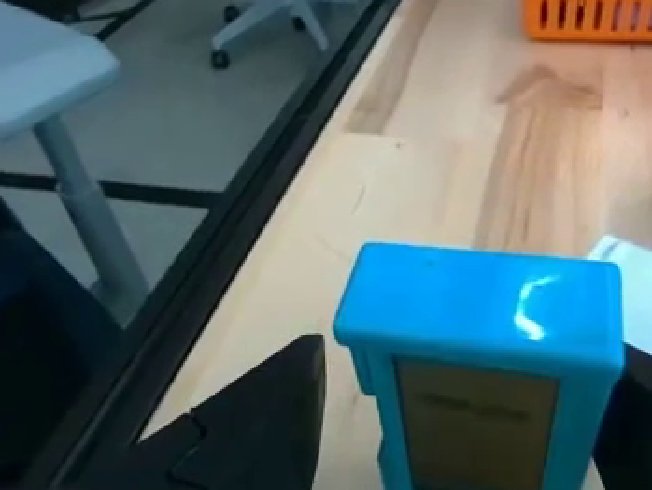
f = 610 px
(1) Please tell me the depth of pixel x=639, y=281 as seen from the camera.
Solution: About 5.0 in.
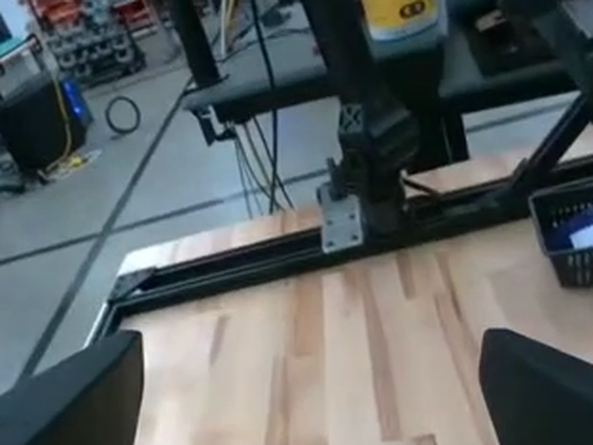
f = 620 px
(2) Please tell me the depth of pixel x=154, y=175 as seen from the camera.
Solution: About 149.7 in.
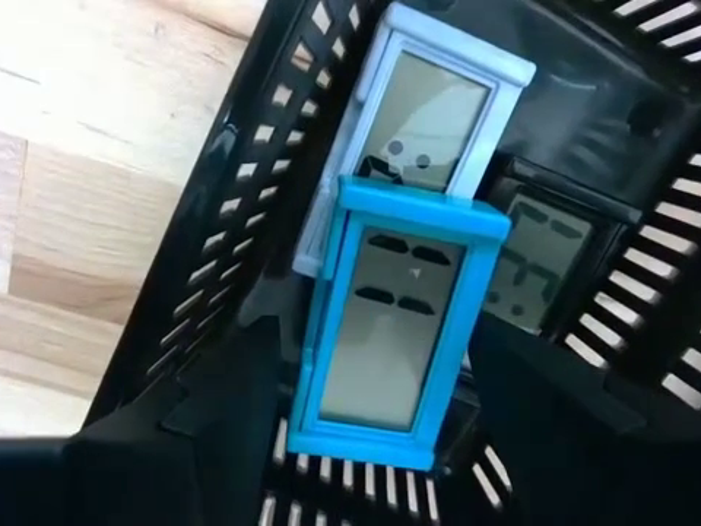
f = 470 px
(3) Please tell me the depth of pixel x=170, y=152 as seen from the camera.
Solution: About 4.8 in.
